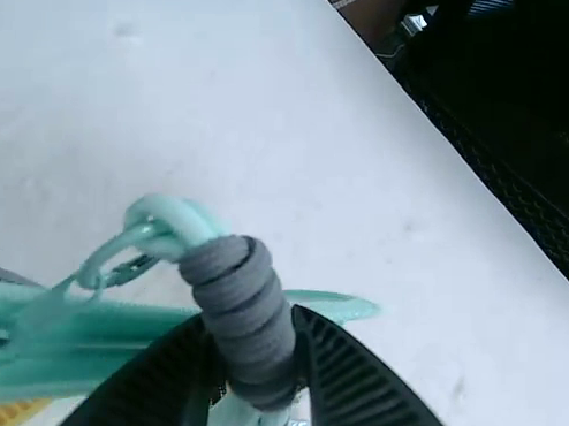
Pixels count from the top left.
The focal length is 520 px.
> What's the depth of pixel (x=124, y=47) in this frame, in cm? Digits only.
41.1
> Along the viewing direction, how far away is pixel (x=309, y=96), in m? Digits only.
0.451
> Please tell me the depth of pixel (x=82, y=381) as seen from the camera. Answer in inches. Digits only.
4.7
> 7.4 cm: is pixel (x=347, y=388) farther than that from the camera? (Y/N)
Y.
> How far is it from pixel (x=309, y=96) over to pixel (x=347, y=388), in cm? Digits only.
37.6
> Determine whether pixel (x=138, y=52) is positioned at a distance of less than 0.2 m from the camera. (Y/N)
N.
